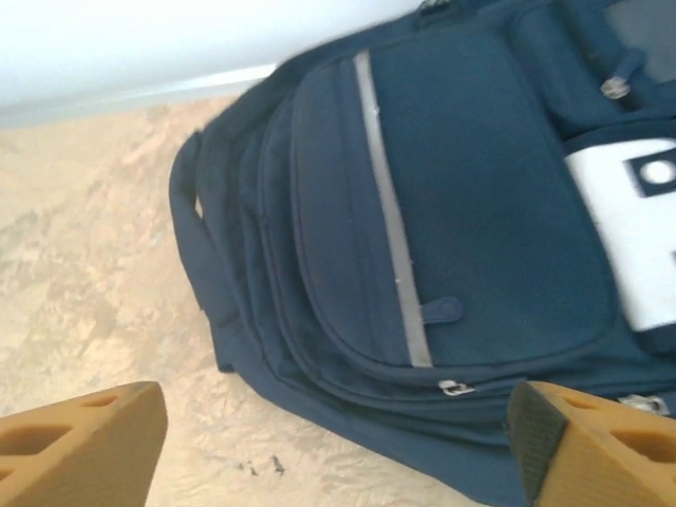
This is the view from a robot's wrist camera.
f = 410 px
Looking at this photo, is the surface at <577, 119> farther from the camera than the surface at <586, 269>? Write 1 for yes and 0 for no. -> 1
Estimate how far from the lens the surface at <23, 432> is. Use a full sentence. -> The distance from the camera to the surface at <23, 432> is 7.1cm.
How far is the surface at <98, 416> from me, looking through this camera? Use a full sentence. -> From the look of it, the surface at <98, 416> is 7.3cm from the camera.
Using depth, how far is the surface at <435, 300> from the surface at <98, 416>? Use a full sentence. -> In the real scene, the surface at <435, 300> and the surface at <98, 416> are separated by 17.1cm, point to point.
